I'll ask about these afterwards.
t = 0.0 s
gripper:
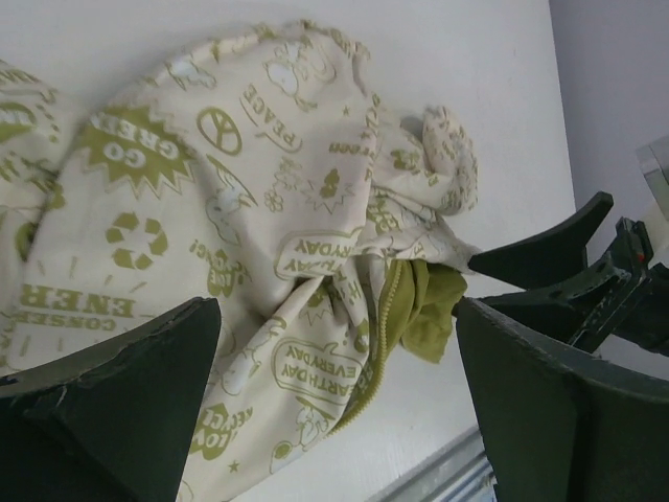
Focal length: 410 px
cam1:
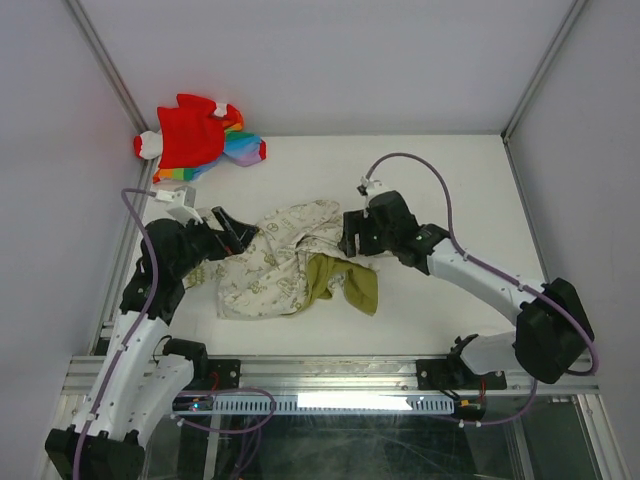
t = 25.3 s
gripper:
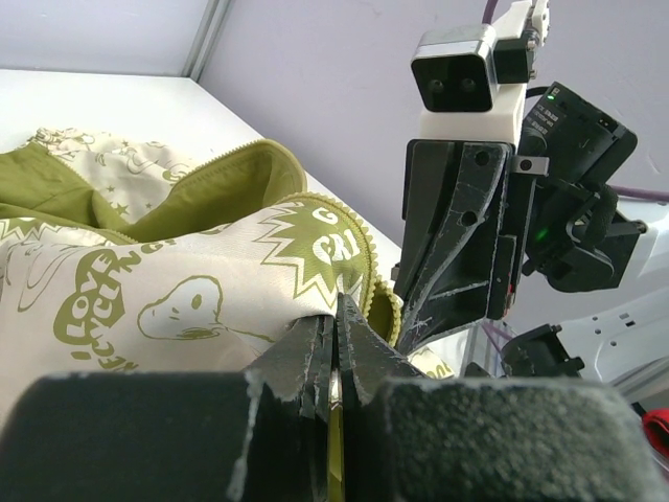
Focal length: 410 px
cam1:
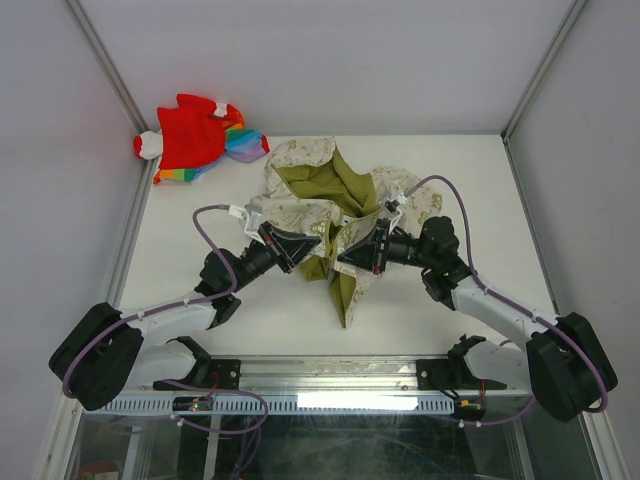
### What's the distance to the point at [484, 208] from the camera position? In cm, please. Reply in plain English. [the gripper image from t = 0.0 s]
Somewhere near 54.1 cm.

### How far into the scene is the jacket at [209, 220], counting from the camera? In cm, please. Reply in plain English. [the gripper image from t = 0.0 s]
Around 23.8 cm.

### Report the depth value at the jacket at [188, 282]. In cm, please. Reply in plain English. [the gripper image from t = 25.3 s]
Close to 12.7 cm.

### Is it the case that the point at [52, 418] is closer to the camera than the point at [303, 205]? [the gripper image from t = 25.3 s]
Yes.

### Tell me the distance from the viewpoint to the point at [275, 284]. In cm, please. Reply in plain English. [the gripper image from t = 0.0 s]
It's roughly 25.4 cm from the lens.

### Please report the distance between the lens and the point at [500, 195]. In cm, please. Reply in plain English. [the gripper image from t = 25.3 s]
Depth: 22.2 cm.

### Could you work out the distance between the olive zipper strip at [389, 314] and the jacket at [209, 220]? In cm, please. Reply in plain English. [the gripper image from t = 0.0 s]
They're about 14.6 cm apart.

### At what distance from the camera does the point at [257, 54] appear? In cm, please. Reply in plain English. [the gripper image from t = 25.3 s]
78.3 cm, roughly.

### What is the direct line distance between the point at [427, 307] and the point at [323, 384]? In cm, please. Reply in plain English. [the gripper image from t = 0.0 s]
15.6 cm

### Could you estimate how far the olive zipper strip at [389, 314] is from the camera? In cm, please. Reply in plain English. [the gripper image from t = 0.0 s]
I'd say 30.5 cm.

